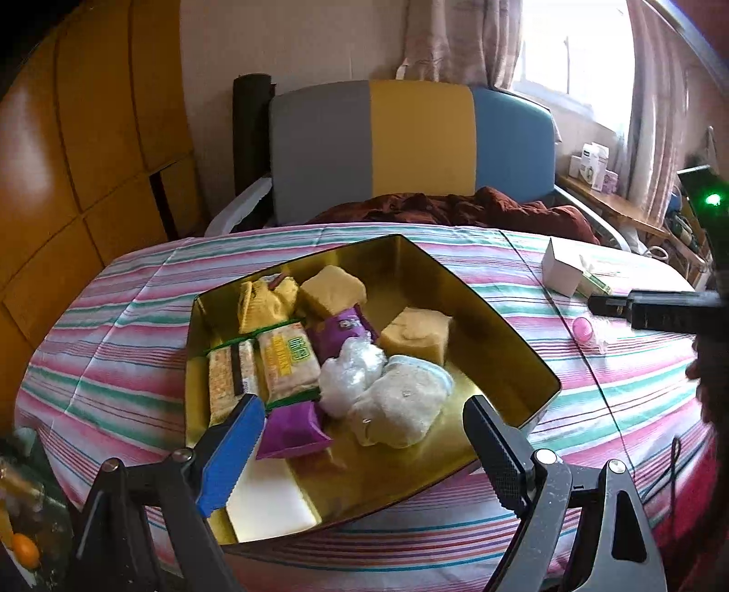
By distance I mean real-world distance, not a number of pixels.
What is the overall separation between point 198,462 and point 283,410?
0.440 feet

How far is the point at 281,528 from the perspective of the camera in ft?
0.424

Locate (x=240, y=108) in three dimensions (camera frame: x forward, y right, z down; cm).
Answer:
(87.9, -50.1, -78.1)

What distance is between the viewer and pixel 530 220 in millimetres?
630

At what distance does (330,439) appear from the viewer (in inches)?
6.56

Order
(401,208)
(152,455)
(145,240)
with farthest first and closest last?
(145,240)
(401,208)
(152,455)

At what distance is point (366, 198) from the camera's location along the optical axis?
3.209ft

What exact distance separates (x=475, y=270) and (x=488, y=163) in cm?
74.0

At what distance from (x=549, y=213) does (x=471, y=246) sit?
347 millimetres

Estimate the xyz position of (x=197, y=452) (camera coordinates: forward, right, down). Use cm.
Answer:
(6.6, -5.3, 4.8)

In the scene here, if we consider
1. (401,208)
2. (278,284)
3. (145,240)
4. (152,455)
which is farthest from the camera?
(145,240)

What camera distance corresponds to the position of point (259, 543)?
0.104 m

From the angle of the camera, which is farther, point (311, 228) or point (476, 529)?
point (311, 228)

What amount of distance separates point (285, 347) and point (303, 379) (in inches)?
1.79

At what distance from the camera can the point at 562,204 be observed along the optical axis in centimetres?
87.5

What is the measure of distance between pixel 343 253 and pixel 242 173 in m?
0.943

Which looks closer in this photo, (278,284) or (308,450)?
(308,450)

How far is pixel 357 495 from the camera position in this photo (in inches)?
6.64

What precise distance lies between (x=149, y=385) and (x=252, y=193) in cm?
73.4

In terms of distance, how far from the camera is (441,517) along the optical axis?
14.7 cm

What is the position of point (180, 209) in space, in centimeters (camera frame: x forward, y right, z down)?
(102.1, -82.2, -40.7)

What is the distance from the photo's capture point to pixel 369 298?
34.4 cm

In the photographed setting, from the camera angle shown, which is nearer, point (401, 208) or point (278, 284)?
point (278, 284)
